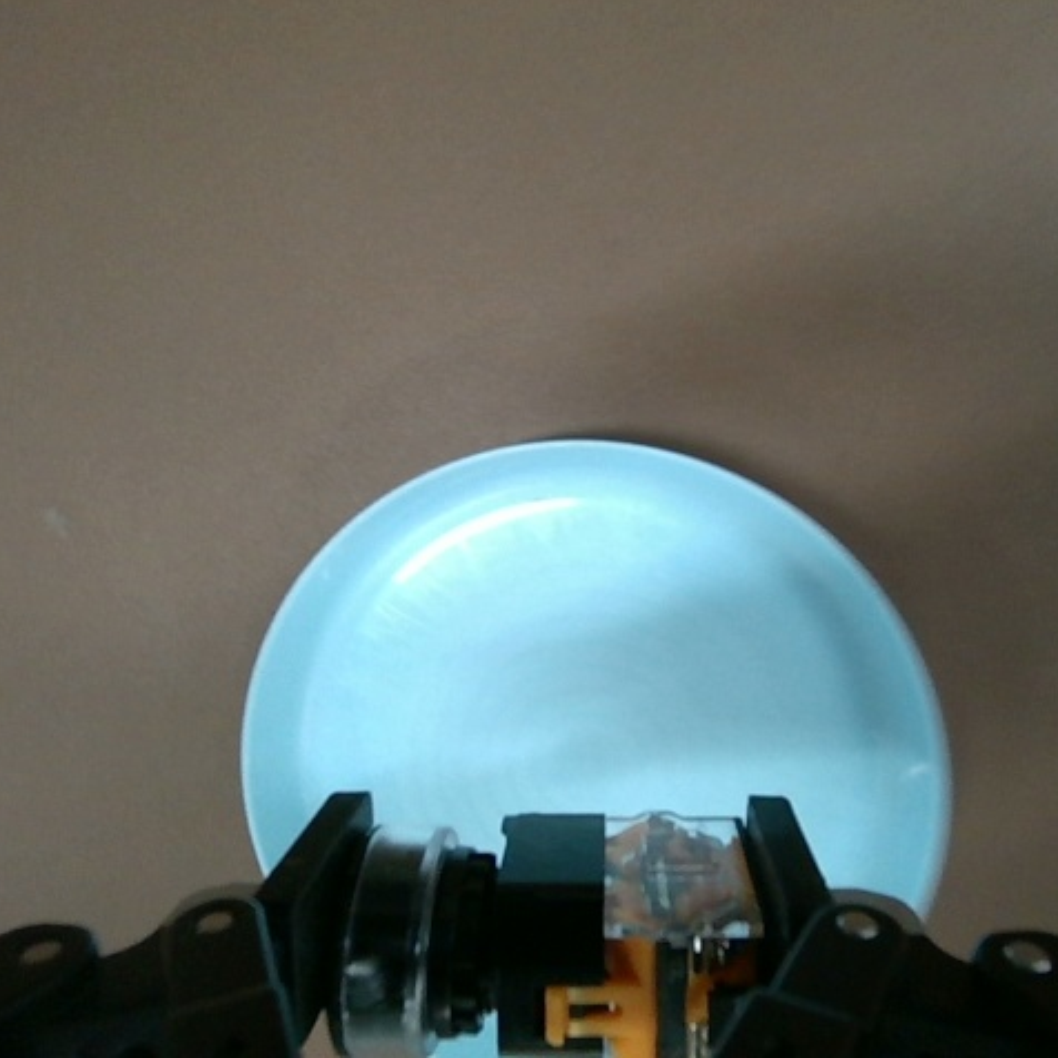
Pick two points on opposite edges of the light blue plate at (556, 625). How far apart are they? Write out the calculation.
Physical span ~ 17.3 cm
Edge pixels: (264, 644), (930, 687)
Apparent span = sqrt((930 - 264)**2 + (687 - 644)**2) = 667 px
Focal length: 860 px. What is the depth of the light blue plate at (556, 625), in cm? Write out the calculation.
Depth = focal length * physical span / apparent span = 860 * 17.3 / 667 = 22.3 cm
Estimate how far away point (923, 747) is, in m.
0.220
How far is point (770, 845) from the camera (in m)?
0.136
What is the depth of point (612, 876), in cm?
13.3
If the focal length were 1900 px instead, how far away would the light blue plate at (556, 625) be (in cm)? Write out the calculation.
Depth = focal length * physical span / apparent span = 1900 * 17.3 / 667 = 49.3 cm
